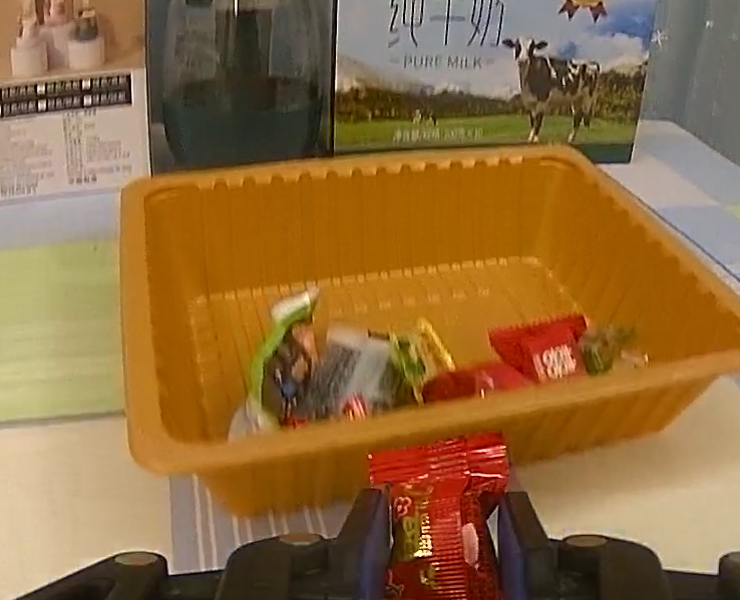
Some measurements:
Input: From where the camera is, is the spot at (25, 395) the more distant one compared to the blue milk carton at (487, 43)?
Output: nope
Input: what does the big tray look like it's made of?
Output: it looks like it's made of molded plastic.
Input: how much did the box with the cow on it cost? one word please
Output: unknown
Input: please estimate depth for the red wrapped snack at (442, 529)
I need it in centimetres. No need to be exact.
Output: I'd estimate 14 cm.
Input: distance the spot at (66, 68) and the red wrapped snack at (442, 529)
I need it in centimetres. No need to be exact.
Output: Somewhere around 48 cm.
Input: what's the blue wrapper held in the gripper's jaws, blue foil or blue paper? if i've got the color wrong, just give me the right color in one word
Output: red
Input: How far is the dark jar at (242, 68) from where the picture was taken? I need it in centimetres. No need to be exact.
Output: Around 52 cm.
